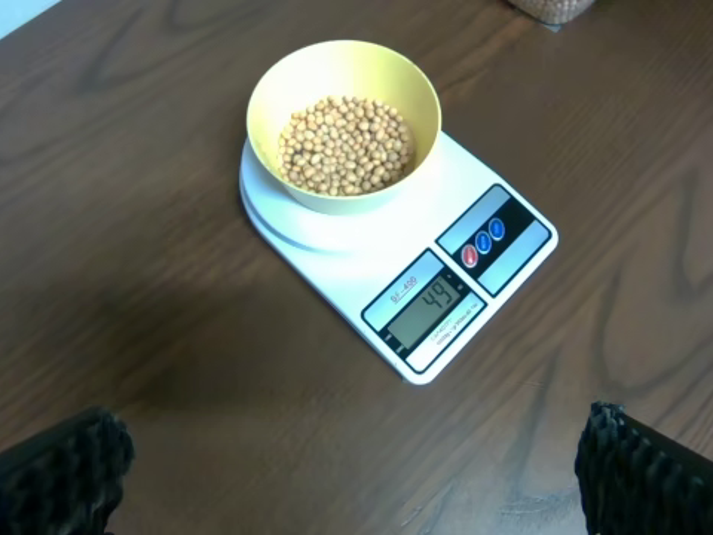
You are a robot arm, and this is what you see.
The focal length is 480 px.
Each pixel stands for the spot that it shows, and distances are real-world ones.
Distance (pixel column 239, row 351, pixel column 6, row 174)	24.3 cm.
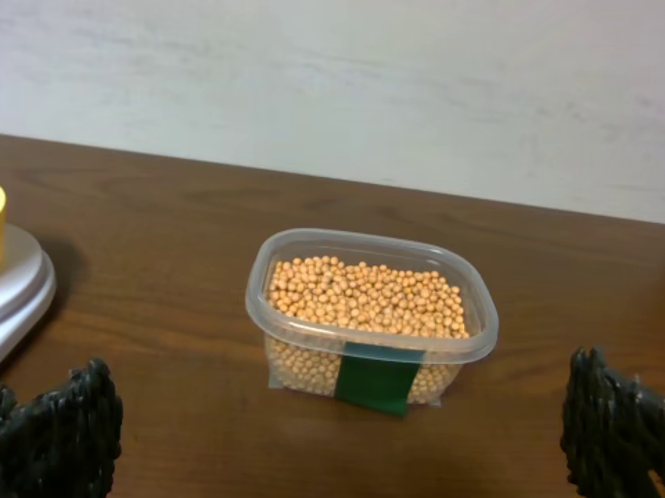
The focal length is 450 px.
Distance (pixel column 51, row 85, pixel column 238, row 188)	26.5 cm.
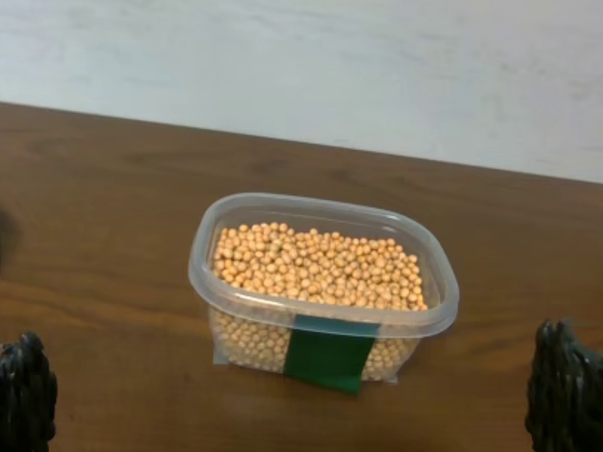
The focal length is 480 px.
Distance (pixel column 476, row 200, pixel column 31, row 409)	54.7 cm.
